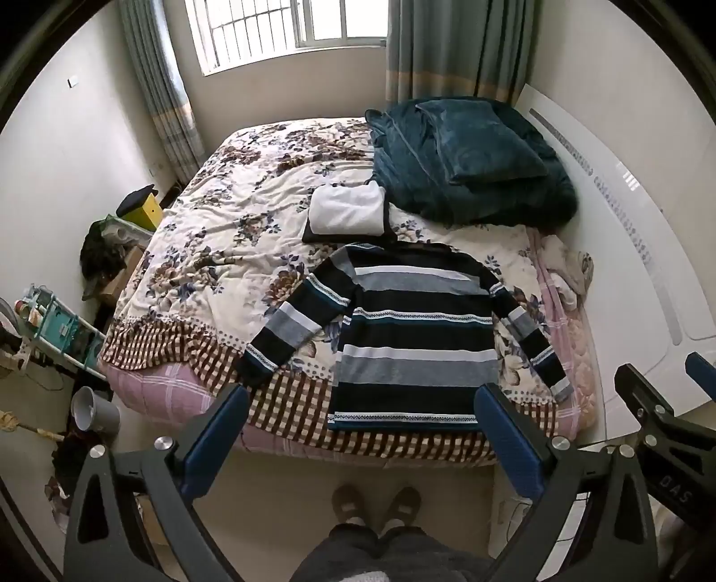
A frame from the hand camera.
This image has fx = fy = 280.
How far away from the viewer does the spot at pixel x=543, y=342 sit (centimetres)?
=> I'd say 67.4 centimetres.
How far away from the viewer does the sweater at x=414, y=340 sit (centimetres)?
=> I'd say 70.9 centimetres.
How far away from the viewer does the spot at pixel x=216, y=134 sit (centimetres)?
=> I'd say 166.9 centimetres.
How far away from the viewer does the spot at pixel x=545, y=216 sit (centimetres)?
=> I'd say 89.2 centimetres.
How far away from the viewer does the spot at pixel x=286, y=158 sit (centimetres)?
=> I'd say 120.7 centimetres.
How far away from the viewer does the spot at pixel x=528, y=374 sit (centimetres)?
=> I'd say 65.2 centimetres.
